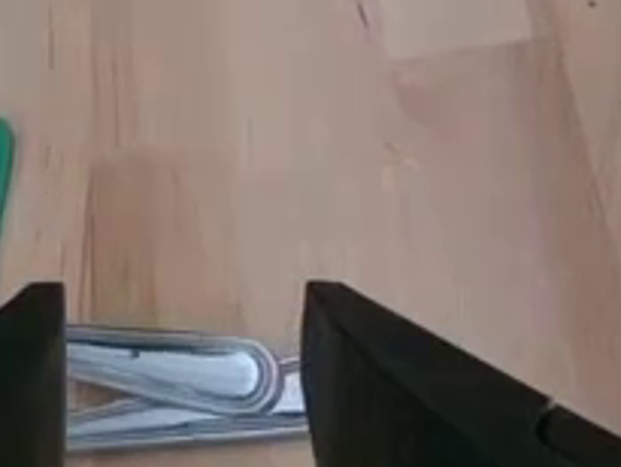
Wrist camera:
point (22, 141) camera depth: 304 mm
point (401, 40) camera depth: 299 mm
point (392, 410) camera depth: 85 mm
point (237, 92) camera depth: 300 mm
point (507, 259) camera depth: 271 mm
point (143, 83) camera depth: 305 mm
